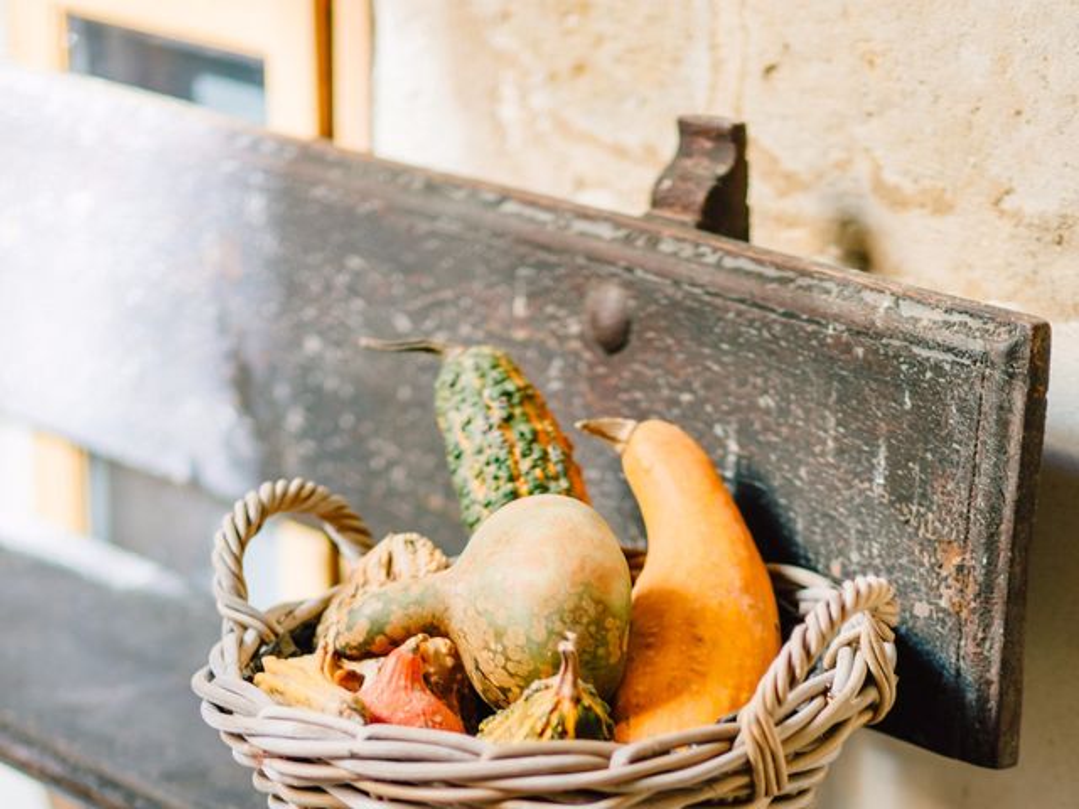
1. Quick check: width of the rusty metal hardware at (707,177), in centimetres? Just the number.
5.1
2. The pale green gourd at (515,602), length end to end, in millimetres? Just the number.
143
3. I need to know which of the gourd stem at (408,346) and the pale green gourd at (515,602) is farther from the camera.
gourd stem
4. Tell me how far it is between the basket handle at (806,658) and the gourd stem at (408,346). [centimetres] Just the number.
33.5
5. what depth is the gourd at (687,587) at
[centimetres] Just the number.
116.9
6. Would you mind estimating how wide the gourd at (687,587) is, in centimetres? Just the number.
6.9
